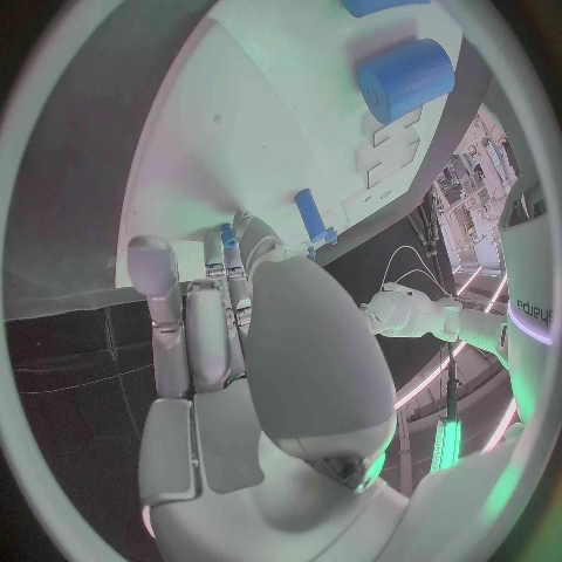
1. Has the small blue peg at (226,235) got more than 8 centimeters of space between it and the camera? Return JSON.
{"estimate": true}
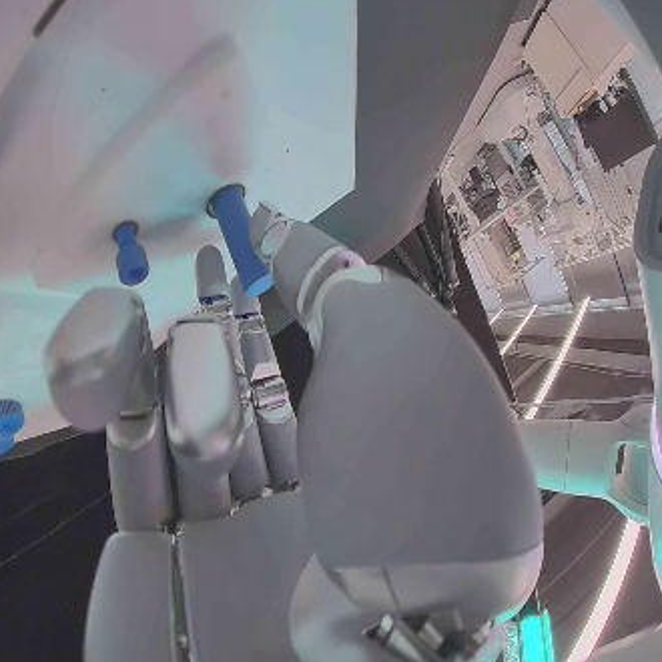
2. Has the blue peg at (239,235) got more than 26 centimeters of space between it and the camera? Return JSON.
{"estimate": false}
